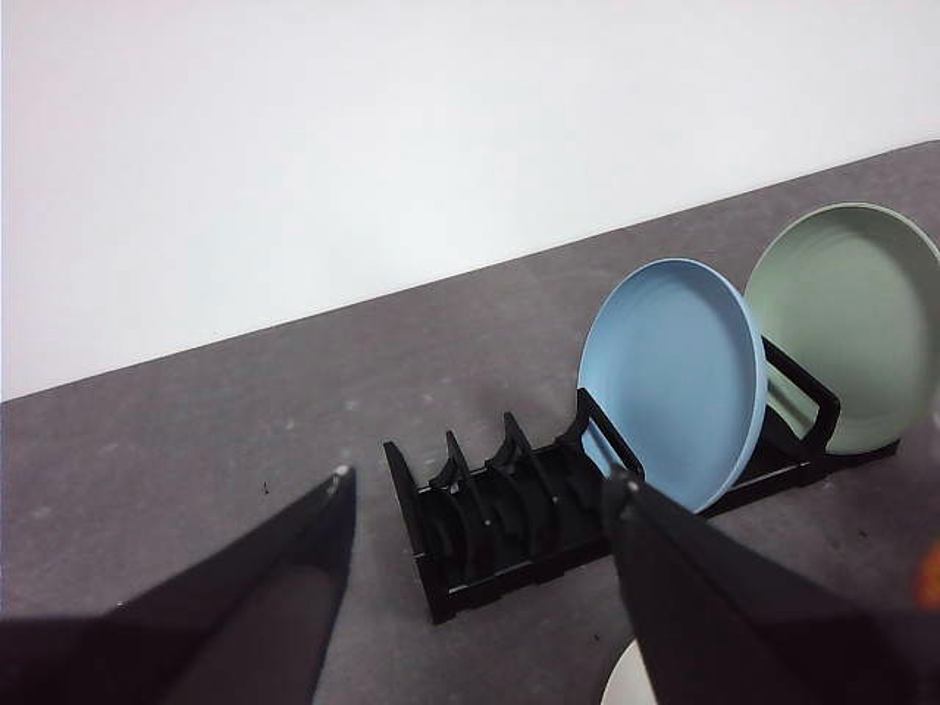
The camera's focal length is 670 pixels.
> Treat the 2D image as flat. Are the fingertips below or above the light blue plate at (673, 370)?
The fingertips appear below the light blue plate at (673, 370) in the 2D image.
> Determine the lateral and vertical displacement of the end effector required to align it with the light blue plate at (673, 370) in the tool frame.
It's 153 mm right and 128 mm down in the gripper's frame.
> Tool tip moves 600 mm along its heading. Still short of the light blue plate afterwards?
No.
